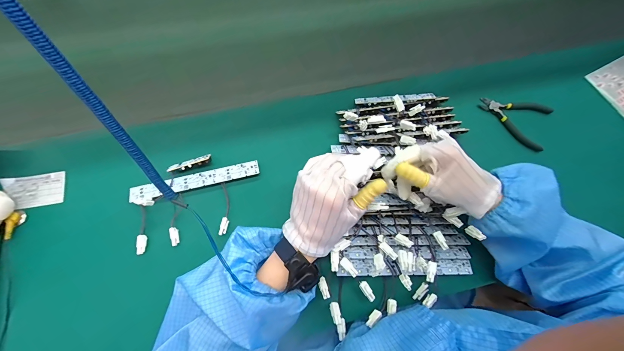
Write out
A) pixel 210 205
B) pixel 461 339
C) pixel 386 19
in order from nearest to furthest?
pixel 461 339 → pixel 210 205 → pixel 386 19

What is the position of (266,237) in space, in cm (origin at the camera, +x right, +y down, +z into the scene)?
(-5.9, 8.0, 34.0)

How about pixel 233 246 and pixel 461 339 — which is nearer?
pixel 461 339

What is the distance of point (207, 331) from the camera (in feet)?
0.99

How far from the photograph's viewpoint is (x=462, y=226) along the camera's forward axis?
1.127ft

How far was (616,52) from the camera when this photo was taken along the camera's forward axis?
0.53 metres

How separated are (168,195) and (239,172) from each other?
135mm

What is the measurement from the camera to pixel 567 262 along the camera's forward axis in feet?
1.08

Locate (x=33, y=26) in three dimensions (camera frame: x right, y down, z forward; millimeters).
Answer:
(-161, -86, 152)

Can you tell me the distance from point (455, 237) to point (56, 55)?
0.46 m

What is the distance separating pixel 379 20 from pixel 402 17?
0.09m

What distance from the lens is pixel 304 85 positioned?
852 mm

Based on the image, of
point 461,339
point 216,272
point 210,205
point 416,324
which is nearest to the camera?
point 461,339

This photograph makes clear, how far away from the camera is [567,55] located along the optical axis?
0.53 meters

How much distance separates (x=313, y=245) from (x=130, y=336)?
0.959 ft

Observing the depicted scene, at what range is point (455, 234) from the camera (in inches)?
15.20

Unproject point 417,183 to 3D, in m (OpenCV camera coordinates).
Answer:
(0.124, 0.009, 0.310)

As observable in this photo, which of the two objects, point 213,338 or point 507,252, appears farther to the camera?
point 507,252

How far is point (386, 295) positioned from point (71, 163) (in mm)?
513

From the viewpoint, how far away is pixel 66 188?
1.338ft

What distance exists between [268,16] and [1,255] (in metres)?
0.74

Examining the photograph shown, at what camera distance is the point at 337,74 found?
2.742ft

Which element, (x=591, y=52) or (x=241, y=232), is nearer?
(x=241, y=232)
